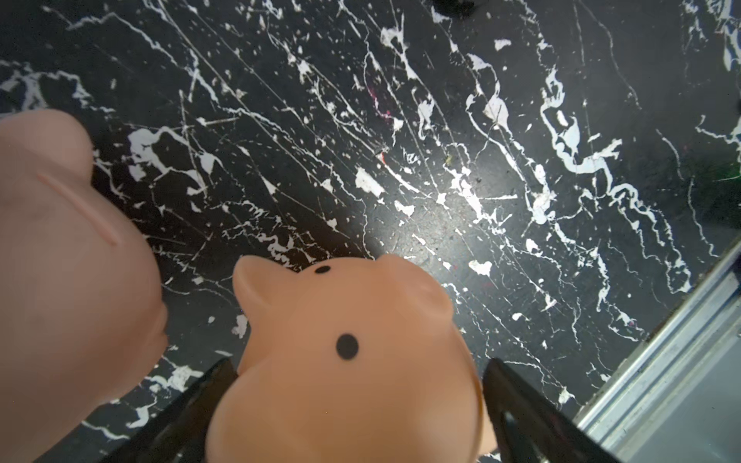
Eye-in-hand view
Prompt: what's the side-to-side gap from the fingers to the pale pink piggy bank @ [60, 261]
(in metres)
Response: 0.093 m left.

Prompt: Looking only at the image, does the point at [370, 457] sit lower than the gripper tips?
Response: Yes.

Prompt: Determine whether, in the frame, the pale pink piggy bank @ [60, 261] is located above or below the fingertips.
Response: Above.

